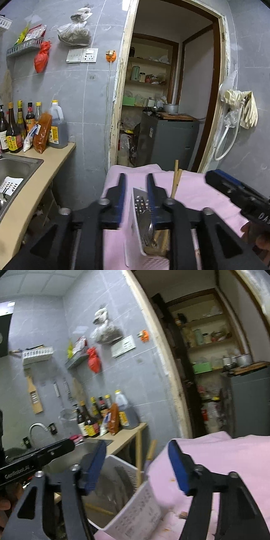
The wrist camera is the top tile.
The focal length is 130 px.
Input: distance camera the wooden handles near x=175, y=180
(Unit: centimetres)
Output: 19.7 centimetres.
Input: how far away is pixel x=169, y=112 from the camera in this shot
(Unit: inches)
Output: 54.4 inches.
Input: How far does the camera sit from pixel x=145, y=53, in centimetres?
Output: 177.6 centimetres.
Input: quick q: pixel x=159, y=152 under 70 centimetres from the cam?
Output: No.
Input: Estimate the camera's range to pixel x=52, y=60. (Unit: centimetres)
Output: 52.9 centimetres.
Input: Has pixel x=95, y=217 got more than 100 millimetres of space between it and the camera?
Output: No.
